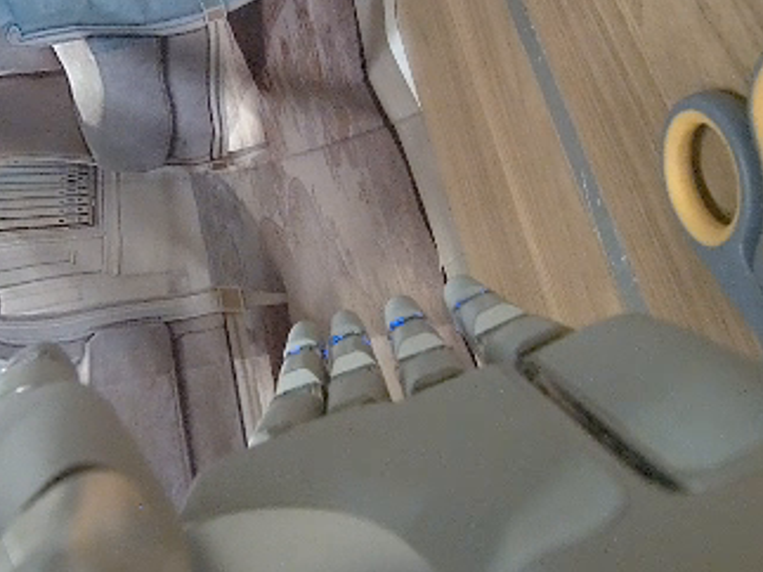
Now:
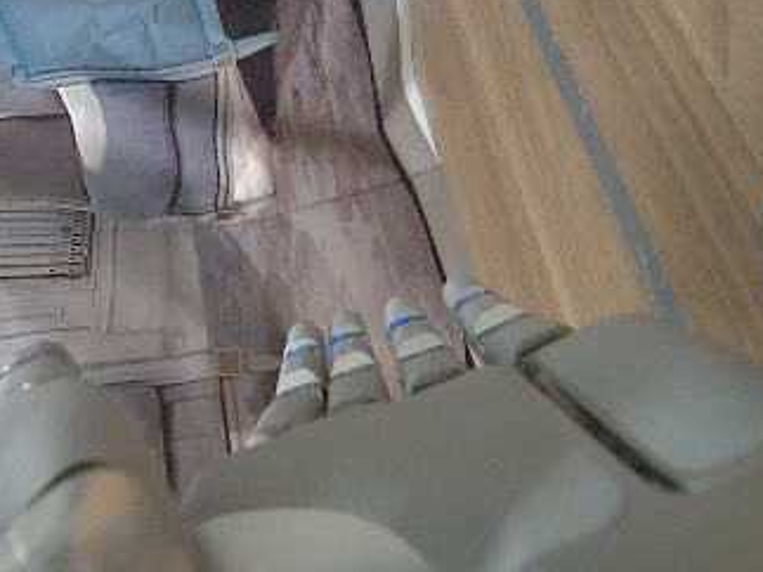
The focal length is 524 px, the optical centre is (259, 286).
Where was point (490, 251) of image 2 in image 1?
[465, 189]
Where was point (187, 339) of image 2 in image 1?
[192, 279]
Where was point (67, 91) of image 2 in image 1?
[62, 47]
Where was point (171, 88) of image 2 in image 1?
[164, 42]
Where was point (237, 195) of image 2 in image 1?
[231, 145]
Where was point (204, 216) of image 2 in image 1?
[200, 166]
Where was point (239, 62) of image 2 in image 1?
[229, 15]
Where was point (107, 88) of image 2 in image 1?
[102, 44]
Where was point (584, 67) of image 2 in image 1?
[540, 17]
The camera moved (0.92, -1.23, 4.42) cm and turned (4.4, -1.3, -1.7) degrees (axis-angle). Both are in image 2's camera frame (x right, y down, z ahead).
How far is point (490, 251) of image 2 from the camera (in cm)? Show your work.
Same point in image 1: (465, 189)
Lens distortion: small, but non-square pixels can throw off triangulation
Estimated depth ≈ 44.7 cm
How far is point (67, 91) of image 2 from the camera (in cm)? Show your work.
Same point in image 1: (62, 47)
Lens distortion: small, but non-square pixels can throw off triangulation
Estimated depth ≈ 63.6 cm
